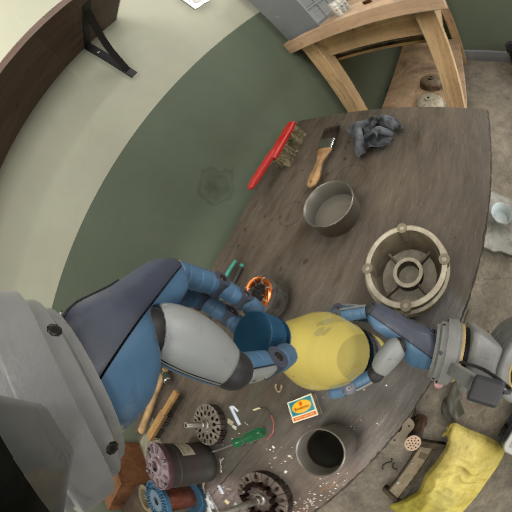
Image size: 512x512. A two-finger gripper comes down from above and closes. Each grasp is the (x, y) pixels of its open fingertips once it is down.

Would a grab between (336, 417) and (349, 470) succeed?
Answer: Yes

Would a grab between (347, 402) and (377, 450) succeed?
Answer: No

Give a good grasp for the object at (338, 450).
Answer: [[320, 421], [349, 464]]

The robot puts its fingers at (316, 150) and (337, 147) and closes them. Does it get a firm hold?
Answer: Yes

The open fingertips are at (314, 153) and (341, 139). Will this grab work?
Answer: Yes

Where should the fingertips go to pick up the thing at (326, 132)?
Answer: [[314, 157], [334, 153]]

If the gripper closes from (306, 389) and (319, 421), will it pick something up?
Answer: No

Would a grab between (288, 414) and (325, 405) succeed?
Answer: Yes

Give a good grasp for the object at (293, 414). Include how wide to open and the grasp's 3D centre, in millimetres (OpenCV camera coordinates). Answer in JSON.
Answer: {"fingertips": [[288, 421], [325, 393]], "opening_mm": 87, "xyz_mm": [84, 254, 322]}

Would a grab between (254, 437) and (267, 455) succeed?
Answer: No

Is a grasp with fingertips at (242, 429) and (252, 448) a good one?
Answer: Yes

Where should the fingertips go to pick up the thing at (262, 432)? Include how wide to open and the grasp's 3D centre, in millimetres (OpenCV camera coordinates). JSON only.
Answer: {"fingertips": [[246, 428], [255, 447]], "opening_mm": 45, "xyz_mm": [-10, 354, 354]}

